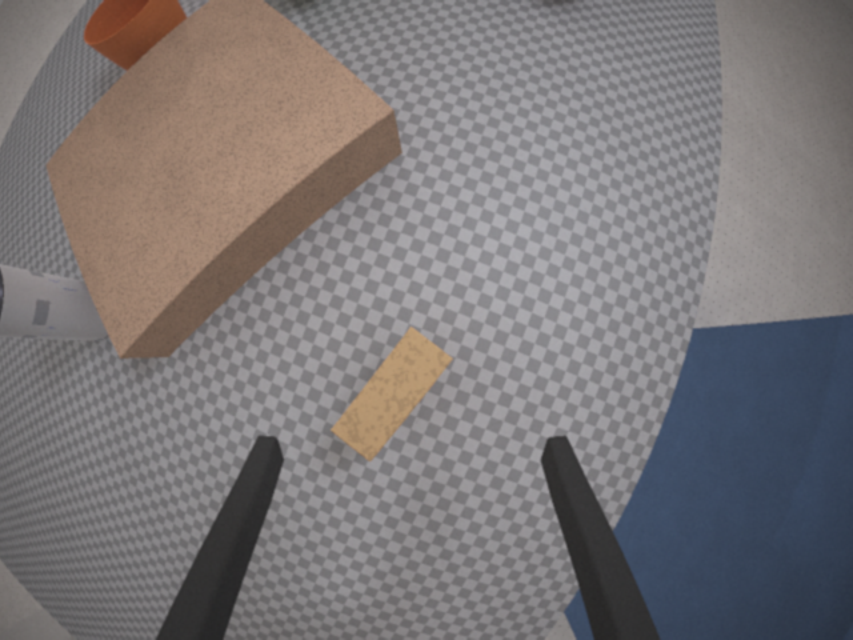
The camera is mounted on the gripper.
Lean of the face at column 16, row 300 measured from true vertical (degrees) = 0
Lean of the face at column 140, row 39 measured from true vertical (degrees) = 4
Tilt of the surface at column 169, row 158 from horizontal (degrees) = 0
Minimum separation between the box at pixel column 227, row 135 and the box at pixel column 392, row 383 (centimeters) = 11.2
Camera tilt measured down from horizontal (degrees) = 86
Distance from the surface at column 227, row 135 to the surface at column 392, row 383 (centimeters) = 19.9
